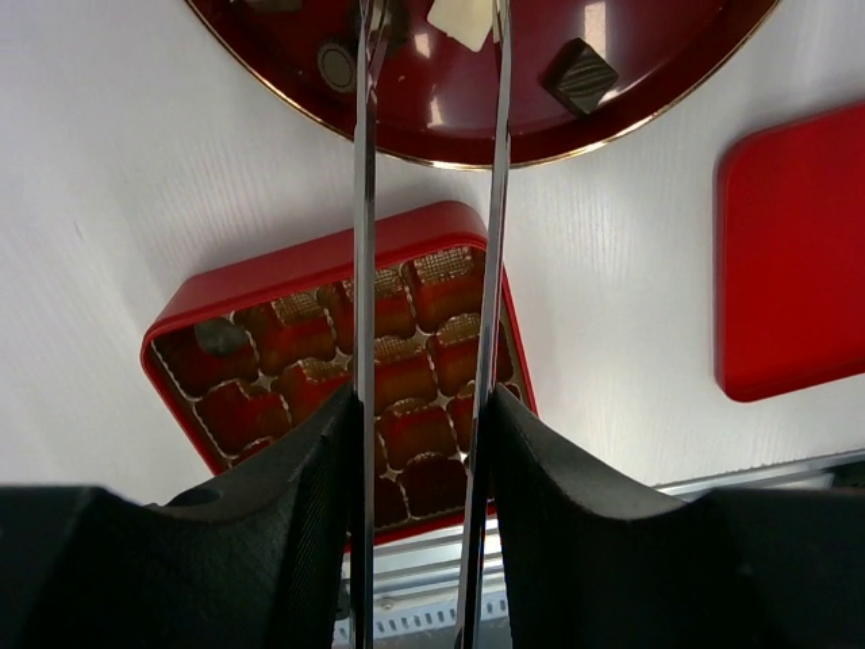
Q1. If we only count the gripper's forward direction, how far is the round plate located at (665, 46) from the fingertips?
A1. 18.6 cm.

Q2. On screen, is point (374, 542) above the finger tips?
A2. No.

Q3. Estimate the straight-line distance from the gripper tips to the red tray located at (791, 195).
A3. 27.5 cm.

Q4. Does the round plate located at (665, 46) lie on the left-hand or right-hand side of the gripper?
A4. Right.

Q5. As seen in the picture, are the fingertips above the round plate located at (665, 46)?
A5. No.

